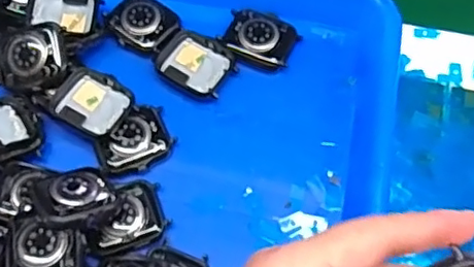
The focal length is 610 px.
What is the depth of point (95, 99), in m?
0.356
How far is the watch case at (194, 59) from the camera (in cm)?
37.9
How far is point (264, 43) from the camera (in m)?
0.381
